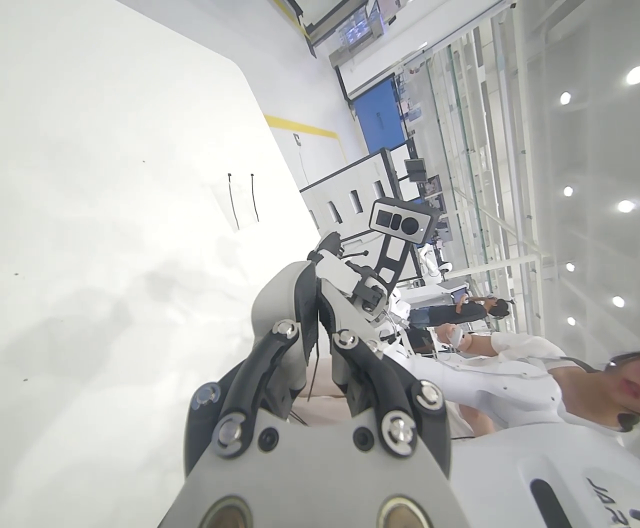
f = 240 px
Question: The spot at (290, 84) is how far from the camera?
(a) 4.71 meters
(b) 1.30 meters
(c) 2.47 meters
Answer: (c)

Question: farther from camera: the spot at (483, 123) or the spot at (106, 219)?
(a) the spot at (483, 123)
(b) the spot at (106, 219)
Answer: (a)

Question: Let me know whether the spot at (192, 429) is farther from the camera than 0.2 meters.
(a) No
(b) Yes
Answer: (a)

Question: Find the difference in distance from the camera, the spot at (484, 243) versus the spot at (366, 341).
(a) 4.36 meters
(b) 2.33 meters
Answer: (a)

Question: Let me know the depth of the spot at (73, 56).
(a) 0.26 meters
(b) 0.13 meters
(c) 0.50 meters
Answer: (a)

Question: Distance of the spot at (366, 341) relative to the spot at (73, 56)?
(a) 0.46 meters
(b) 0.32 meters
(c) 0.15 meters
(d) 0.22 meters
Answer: (a)

